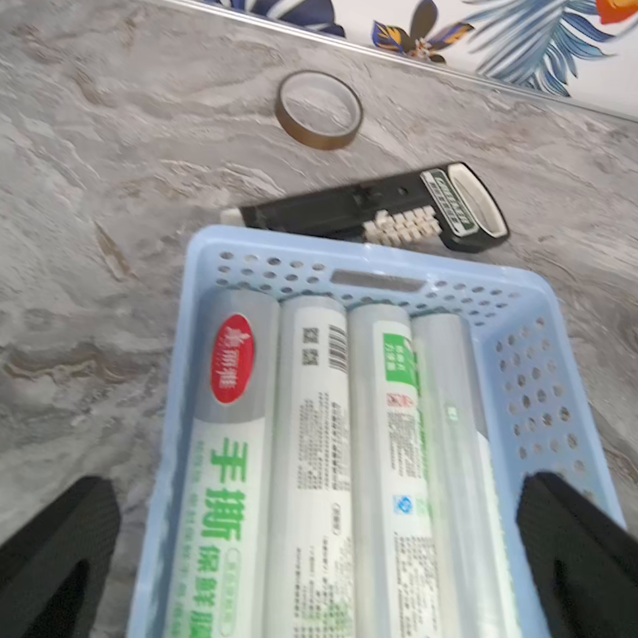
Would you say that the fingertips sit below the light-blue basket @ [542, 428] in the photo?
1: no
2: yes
2: yes
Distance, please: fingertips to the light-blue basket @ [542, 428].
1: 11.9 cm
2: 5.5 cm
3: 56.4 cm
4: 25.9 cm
4: 25.9 cm
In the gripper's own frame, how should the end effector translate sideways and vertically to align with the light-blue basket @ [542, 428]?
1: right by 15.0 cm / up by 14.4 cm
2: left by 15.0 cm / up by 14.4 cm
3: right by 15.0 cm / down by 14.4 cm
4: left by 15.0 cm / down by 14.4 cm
3: right by 15.0 cm / down by 14.4 cm
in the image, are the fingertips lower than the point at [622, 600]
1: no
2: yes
1: no
